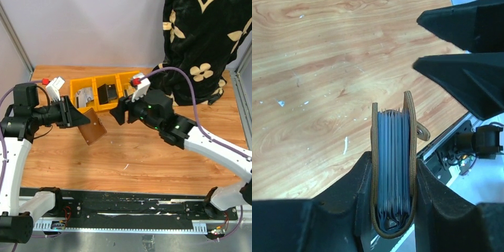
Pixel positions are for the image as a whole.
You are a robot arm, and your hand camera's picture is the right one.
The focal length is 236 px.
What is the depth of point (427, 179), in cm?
10.3
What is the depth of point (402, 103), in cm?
56.1
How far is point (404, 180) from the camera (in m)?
0.115
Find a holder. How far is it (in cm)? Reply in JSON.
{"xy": [393, 133], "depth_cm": 12.2}
